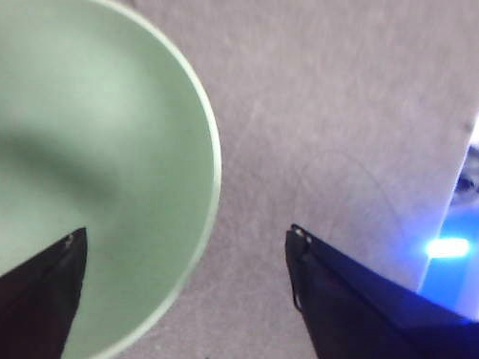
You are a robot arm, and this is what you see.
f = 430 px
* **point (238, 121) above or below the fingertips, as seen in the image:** above
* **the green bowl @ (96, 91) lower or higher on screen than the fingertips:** higher
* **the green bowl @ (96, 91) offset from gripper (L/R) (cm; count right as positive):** -4.9
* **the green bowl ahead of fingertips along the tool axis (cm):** 11.7
